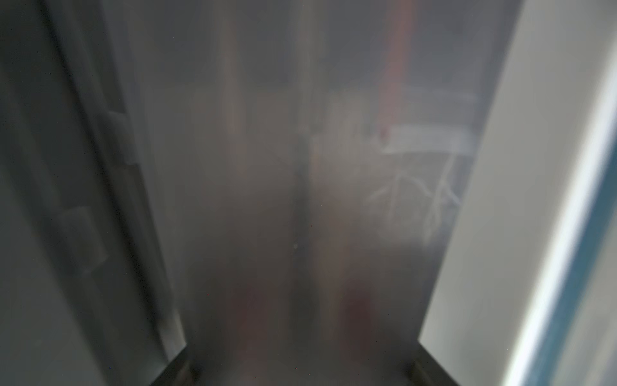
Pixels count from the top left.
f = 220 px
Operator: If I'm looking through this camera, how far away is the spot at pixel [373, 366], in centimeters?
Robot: That's 6.7 centimeters.
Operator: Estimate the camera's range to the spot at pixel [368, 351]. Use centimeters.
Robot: Approximately 6.7 centimeters.
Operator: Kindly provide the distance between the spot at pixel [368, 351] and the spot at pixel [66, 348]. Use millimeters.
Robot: The distance is about 103 millimeters.
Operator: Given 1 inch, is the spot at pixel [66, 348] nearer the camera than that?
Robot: No
